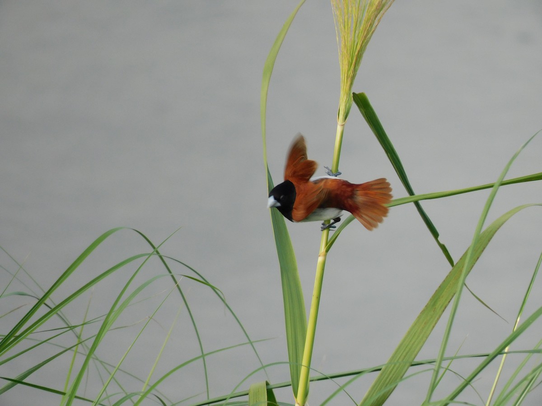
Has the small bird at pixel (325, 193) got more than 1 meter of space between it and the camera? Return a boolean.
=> False
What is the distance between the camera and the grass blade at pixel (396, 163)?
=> 0.687 meters.
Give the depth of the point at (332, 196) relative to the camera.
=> 0.676 meters.
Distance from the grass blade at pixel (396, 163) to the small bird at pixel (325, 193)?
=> 0.070 meters.
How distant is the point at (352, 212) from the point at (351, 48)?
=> 0.138 meters.
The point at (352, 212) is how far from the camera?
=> 0.668 meters.
